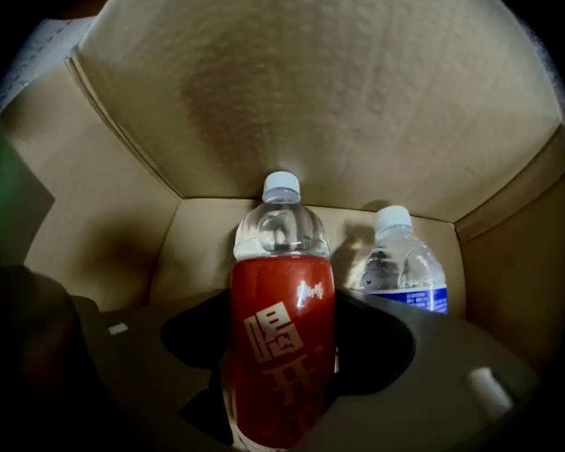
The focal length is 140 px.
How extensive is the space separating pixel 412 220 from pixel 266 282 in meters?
0.182

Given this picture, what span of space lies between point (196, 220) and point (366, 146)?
0.610ft

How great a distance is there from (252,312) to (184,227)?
14.0 centimetres

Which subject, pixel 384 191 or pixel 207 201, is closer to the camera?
pixel 384 191

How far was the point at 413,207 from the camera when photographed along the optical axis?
132mm

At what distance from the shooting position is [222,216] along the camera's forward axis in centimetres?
15.3

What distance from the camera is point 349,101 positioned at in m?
0.059

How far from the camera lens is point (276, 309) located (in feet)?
0.209

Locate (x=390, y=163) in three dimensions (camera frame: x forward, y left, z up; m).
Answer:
(0.091, -0.089, 0.052)

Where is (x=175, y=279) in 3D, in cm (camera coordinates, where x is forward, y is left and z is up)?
(12.8, 11.9, -6.0)

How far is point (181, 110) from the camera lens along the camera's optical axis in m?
0.067

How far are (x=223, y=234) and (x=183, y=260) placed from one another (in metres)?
0.056

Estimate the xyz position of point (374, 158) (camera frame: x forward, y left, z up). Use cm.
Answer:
(9.2, -7.3, 5.4)

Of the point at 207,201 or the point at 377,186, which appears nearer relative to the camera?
the point at 377,186

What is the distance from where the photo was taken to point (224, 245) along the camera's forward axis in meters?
0.140

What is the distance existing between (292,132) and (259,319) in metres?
0.116

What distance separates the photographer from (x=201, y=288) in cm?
12.5

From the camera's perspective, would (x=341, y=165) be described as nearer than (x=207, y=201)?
Yes

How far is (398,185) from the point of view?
0.110m

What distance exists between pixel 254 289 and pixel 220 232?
0.098 metres

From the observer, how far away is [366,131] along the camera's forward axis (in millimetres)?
75
